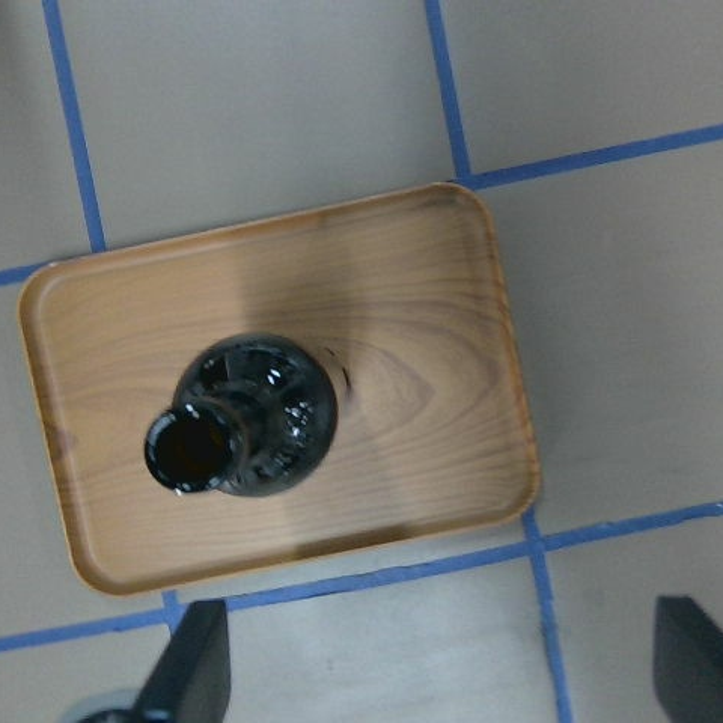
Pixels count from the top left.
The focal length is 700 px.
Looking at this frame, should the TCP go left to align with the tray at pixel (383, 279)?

yes

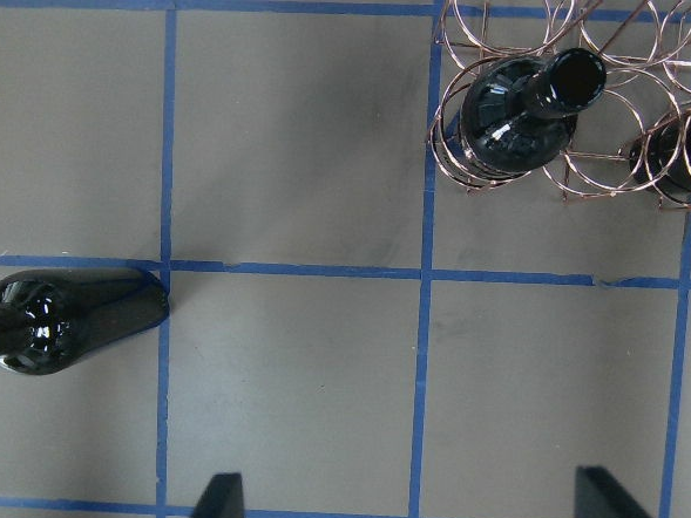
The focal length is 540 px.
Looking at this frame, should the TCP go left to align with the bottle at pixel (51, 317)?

yes

